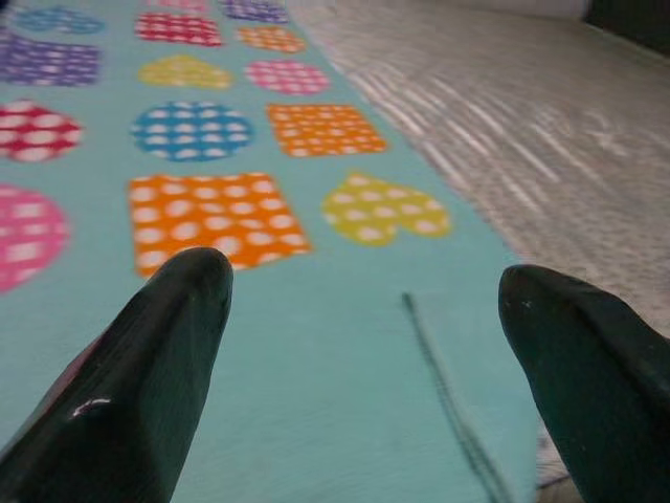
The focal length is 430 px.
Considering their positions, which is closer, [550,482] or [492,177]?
[550,482]

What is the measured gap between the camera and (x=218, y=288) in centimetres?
9.3

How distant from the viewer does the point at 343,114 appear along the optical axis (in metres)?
0.592

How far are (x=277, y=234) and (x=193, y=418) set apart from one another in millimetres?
295

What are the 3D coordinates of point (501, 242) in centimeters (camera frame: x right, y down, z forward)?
(16.7, -0.6, 42.1)

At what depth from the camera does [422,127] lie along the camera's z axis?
609mm

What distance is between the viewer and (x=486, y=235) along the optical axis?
16.73 inches

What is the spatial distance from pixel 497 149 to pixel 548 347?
0.572m

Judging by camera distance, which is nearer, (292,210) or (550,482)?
(550,482)

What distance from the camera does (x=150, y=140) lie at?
0.455 metres

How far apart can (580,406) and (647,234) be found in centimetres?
53.5

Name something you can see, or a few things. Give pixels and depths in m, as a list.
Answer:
- blanket (315,347): 0.284 m

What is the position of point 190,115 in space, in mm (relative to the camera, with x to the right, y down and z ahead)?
(-177, -161, 511)

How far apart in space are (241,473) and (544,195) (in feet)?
1.532

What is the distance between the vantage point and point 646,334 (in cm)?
6.6

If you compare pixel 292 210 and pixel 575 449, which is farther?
pixel 292 210

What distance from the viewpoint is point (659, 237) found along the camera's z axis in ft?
1.614

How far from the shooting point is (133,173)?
15.90 inches
